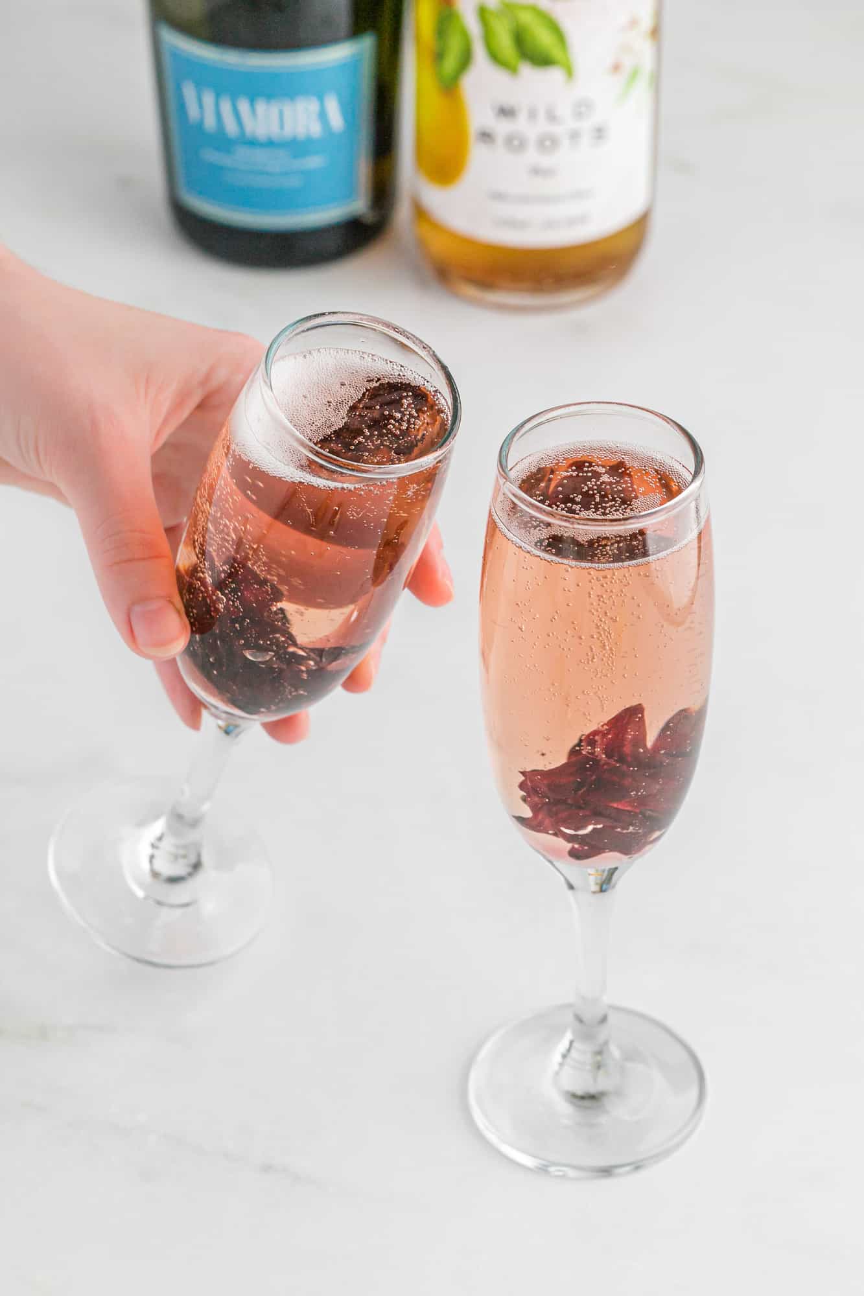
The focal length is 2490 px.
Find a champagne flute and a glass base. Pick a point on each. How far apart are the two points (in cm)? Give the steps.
Champagne flute: pixel (593, 755), depth ≈ 58.9 cm
Glass base: pixel (585, 1121), depth ≈ 68.5 cm
Offset in the image plane ≈ 10.5 cm
Depth offset = 68.5 - 58.9 = 9.6 cm
Total distance = sqrt(offset in the image plane^2 + depth offset^2) = sqrt(10.5^2 + 9.6^2) = 14.2 cm
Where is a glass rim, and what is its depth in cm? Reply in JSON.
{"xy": [598, 522], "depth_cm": 55.7}
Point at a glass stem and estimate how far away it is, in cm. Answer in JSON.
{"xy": [589, 999], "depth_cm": 67.5}
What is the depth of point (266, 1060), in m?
0.687
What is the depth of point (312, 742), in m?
0.775
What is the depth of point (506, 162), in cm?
87.3
